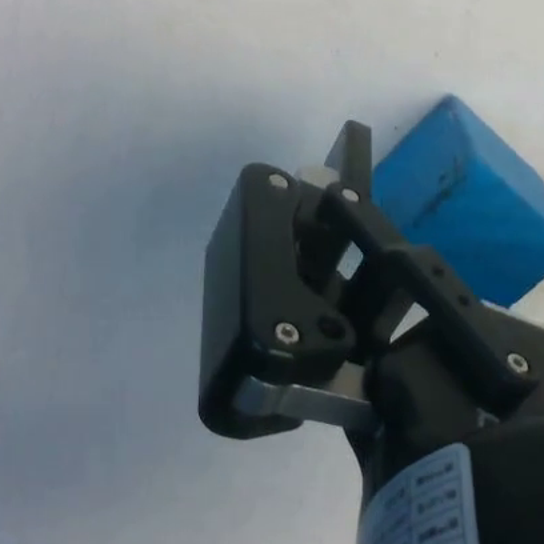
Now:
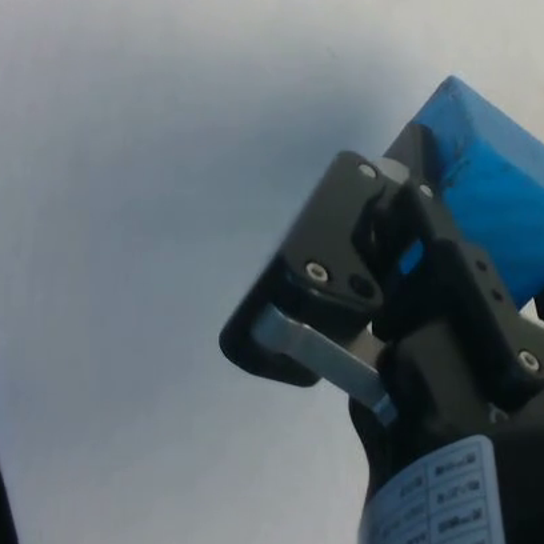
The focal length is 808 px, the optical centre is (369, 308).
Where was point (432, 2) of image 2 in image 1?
[519, 76]
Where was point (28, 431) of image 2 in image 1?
[21, 526]
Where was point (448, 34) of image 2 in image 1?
[534, 112]
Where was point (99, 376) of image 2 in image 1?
[104, 470]
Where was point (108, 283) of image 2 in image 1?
[121, 373]
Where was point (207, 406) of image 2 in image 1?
[225, 502]
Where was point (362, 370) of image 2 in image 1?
moved
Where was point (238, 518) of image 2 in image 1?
out of view
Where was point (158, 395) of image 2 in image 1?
[170, 490]
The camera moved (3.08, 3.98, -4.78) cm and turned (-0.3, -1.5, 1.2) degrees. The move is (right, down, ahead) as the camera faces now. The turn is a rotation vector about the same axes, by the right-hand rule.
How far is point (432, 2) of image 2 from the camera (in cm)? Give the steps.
Match in image 1: (519, 76)
Lens distortion: small
With the camera's turn undone = (519, 76) rotated by (0.3, 1.5, -1.2) degrees = (536, 67)
Parallax in x = 536 - 432 = 104 px
Pixels from centre = 536 - 369 = 167 px
Depth = (focal length * move right - pixels from centre * move ahead) / parallax = (808 * 3.08 - 167 * (-4.78)) / 104 = (2488.64 - (-798.26)) / 104 = 3286.9 / 104 = 31.6 cm
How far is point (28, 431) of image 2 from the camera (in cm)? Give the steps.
Match in image 1: (21, 526)
Lens distortion: small
With the camera's turn undone = (21, 526) rotated by (0.3, 1.5, -1.2) degrees = (51, 526)
Parallax in y = 526 - 431 = 95 px
Pixels from centre = 526 - 308 = 218 px
Depth = (focal length * move down - pixels from centre * move ahead) / parallax = (808 * 3.98 - 218 * (-4.78)) / 95 = (3215.84 - (-1042.04)) / 95 = 4257.88 / 95 = 44.8 cm
